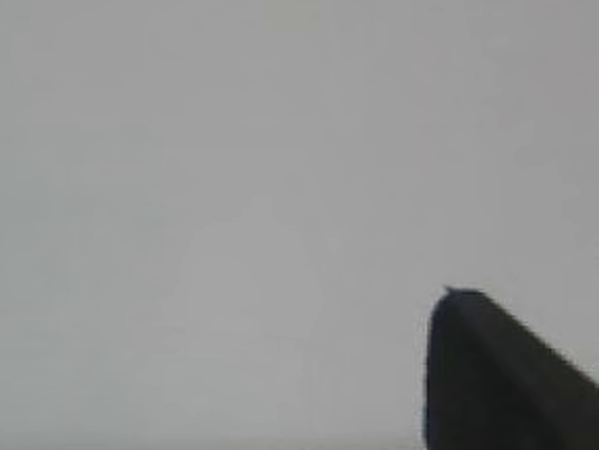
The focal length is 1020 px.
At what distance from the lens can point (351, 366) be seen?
728 millimetres

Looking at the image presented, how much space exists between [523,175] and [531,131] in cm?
3.0

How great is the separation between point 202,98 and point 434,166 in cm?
15.5

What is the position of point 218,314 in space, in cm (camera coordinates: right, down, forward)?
(-5.4, 5.9, 69.2)

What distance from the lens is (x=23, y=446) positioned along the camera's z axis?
2.359ft

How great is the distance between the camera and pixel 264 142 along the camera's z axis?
2.078 feet

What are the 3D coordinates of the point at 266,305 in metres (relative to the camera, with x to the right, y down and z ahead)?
(-0.023, 0.053, 0.694)

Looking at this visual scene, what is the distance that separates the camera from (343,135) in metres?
0.640

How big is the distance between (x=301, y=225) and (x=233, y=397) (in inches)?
5.55

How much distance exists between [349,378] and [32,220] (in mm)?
247

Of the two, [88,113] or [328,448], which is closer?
[88,113]

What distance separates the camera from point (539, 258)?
706 millimetres

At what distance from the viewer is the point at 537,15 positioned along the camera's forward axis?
2.038ft

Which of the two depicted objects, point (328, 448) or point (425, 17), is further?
point (328, 448)

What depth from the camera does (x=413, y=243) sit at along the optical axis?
68.7 centimetres

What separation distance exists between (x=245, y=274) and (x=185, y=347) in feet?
0.225

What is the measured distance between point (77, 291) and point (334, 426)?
8.28 inches

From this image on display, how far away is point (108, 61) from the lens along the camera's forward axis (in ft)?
1.936

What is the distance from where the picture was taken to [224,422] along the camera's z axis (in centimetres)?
73.5

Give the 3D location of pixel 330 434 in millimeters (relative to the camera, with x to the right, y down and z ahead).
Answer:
(20, 146, 754)
